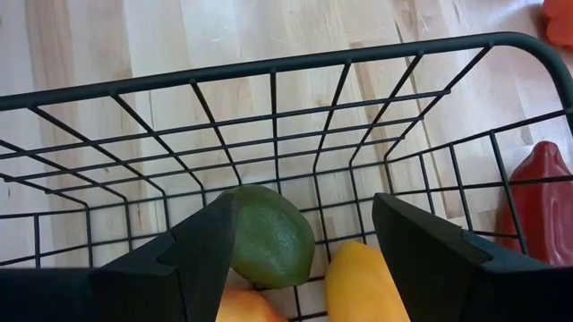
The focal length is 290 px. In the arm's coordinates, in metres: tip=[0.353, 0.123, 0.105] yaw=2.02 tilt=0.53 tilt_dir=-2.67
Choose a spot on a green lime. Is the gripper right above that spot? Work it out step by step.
Green lime: at (269, 237)
Spot straight below the gripper: (301, 208)
Error right in the picture: about -0.020 m
Error up in the picture: about -0.017 m
Picture right, in the arm's axes = (cos(yaw), sin(yaw)) = (cos(2.02), sin(2.02)) = (-0.434, 0.901)
Picture up, in the arm's axes = (-sin(yaw), cos(yaw)) = (-0.901, -0.434)
Move = error right * picture right + error up * picture up = -0.020 * (-0.434, 0.901) + (-0.017) * (-0.901, -0.434) = (0.024, -0.011) m
Goal = tip + move = (0.353, 0.123) + (0.024, -0.011) = (0.377, 0.112) m
Length of the move = sqrt(0.024^2 + (-0.011)^2) = 0.026 m
Lined up (within 0.02 m)? 0.026 >= 0.02, so no
